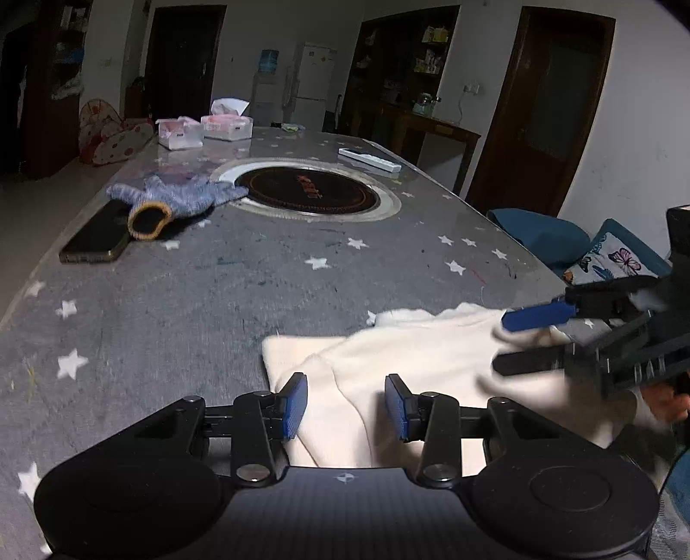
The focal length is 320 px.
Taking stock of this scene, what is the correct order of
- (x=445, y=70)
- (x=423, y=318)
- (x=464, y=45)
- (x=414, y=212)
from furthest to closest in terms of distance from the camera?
(x=445, y=70) > (x=464, y=45) > (x=414, y=212) > (x=423, y=318)

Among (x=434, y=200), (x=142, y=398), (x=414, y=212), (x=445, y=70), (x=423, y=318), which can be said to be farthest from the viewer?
(x=445, y=70)

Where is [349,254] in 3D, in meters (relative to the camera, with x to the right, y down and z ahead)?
(0.002, -0.050, 0.329)

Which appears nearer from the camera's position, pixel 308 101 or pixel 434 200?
pixel 434 200

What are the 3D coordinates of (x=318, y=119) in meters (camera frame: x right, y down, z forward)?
(-0.401, -2.601, 3.992)

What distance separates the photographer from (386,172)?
66.7cm

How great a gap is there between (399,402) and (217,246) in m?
0.25

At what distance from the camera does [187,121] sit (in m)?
0.56

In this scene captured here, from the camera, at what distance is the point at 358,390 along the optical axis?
0.17m

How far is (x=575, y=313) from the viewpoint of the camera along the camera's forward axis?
20.2 cm

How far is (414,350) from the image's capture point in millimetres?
203

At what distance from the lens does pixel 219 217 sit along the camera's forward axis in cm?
34.5

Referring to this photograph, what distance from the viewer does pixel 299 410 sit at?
0.413 feet

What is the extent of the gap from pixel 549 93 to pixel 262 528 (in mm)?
2723

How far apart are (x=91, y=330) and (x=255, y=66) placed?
4.85 m

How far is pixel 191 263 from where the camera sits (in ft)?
0.86

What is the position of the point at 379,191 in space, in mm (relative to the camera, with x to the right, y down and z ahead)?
(58, -196, 537)

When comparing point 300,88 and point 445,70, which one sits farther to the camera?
point 300,88

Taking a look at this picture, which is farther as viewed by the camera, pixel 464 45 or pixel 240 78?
pixel 240 78

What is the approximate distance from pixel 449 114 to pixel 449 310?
9.581ft

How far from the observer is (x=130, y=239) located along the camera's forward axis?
0.27 meters

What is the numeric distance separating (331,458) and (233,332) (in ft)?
0.38

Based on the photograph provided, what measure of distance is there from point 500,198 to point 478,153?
0.42 meters
